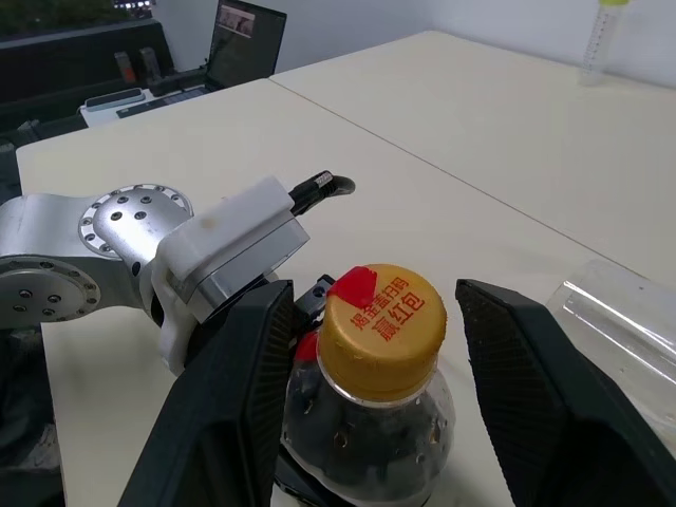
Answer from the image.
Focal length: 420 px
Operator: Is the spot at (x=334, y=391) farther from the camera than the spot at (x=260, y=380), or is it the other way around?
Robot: spot at (x=334, y=391)
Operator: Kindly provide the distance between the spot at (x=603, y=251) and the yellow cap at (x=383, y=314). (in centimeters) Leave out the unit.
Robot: 33.0
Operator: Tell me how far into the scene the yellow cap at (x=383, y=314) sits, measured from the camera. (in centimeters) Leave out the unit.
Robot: 9.5
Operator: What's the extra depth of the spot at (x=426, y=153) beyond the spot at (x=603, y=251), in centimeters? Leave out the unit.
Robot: 13.7
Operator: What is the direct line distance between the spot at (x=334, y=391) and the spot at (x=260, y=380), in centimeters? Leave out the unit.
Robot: 5.2
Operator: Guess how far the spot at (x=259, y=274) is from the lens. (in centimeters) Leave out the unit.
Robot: 13.7
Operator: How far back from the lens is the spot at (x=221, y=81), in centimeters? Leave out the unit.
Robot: 103.0
